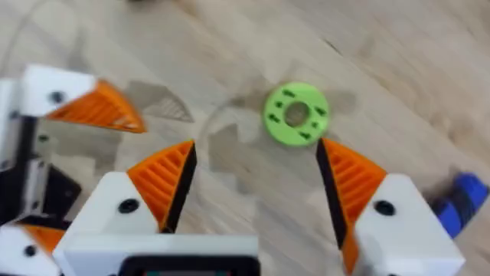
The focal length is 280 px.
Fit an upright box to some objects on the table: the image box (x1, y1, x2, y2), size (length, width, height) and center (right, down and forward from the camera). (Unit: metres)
- green ring: [263, 82, 329, 146], [0.089, 0.084, 0.021], [0.070, -0.034, 0.392] m

